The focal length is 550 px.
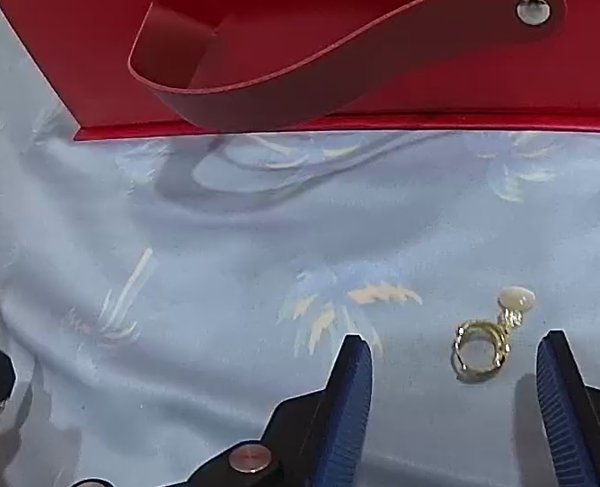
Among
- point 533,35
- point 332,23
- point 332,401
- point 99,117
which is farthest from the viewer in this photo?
point 99,117

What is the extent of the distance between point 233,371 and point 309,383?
2.5cm

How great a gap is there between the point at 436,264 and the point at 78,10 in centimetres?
17.1

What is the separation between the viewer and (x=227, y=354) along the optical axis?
16.6 centimetres

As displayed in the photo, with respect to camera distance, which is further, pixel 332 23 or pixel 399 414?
pixel 332 23

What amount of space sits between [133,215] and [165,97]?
0.221 feet

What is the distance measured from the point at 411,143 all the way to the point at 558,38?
2.47 inches

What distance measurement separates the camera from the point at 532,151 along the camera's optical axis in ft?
0.547

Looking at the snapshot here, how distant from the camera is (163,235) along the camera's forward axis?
0.680 ft

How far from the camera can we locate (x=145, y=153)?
243 millimetres

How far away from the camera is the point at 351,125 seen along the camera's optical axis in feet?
0.665

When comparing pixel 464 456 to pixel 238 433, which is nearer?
pixel 464 456

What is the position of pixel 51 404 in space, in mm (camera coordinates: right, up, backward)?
(-93, -57, -182)

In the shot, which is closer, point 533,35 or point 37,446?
point 533,35

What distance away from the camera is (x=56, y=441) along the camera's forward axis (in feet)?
0.566

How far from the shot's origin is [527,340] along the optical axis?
0.133 metres

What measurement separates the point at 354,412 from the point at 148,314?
0.104 meters

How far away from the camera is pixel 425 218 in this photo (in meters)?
0.168

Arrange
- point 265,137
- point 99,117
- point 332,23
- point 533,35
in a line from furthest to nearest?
point 99,117 → point 265,137 → point 332,23 → point 533,35

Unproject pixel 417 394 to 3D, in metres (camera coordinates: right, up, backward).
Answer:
(0.029, -0.039, -0.138)

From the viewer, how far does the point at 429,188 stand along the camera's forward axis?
174 mm

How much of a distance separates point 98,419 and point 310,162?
117 mm

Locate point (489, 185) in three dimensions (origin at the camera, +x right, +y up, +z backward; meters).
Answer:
(0.059, 0.018, -0.166)
